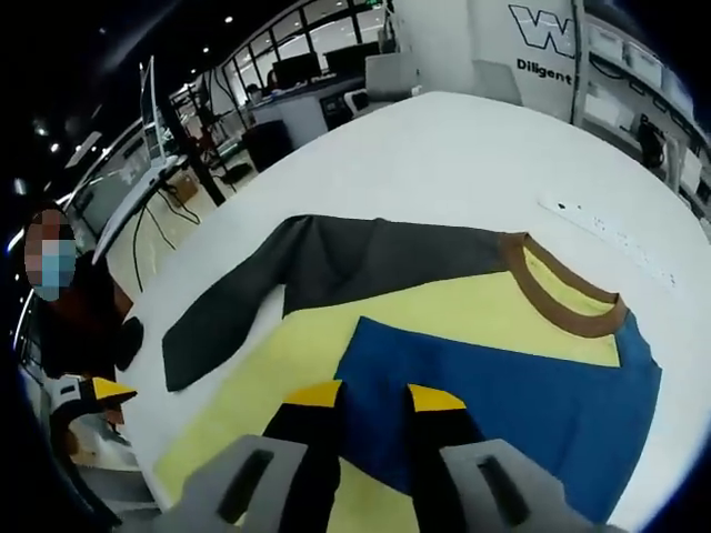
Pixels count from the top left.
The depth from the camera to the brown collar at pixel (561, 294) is 14.4 centimetres.
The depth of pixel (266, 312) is 19.6 centimetres.
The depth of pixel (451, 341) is 14.8 centimetres.
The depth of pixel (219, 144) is 296.2 centimetres.
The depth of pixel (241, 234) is 27.8 centimetres.
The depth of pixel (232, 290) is 21.4 centimetres.
